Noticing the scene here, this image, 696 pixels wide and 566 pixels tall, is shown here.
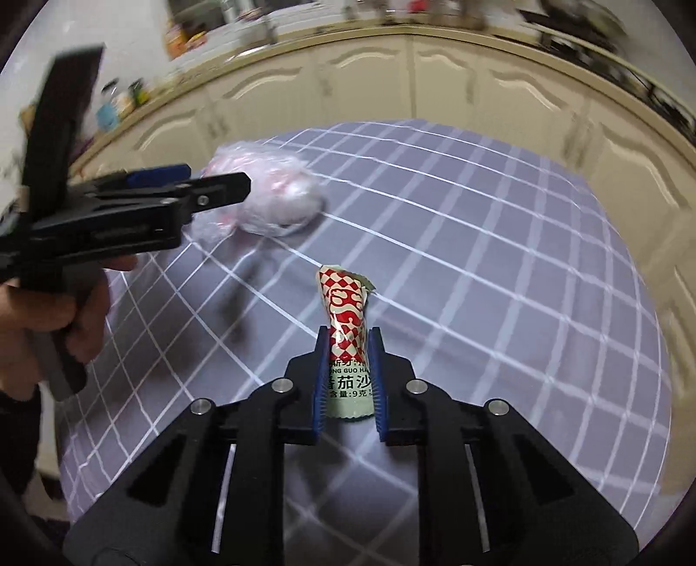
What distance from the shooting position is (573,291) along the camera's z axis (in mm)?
121

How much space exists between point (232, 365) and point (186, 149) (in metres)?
1.053

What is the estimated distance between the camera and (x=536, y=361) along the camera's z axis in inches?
4.15

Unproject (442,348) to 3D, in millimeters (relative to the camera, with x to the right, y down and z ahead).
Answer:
(45, 38, 121)

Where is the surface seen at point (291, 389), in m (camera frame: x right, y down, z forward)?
(-0.018, 0.038, 0.077)

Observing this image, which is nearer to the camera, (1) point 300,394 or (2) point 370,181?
(1) point 300,394

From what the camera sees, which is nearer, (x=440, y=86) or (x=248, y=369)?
(x=248, y=369)

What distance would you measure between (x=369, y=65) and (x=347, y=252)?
1.083 meters

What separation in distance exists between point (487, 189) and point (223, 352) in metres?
0.215

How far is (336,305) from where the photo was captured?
12.7cm

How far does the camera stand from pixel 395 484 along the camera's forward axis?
86 mm

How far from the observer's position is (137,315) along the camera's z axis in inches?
6.46

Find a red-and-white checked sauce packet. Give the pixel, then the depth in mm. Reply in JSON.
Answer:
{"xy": [346, 314], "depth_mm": 124}

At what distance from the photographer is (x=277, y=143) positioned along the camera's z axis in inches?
11.14

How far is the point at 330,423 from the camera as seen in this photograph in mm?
108

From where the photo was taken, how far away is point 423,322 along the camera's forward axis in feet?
0.430

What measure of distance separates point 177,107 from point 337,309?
3.456 ft

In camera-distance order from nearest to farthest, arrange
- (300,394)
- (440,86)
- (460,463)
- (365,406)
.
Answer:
(460,463) → (300,394) → (365,406) → (440,86)
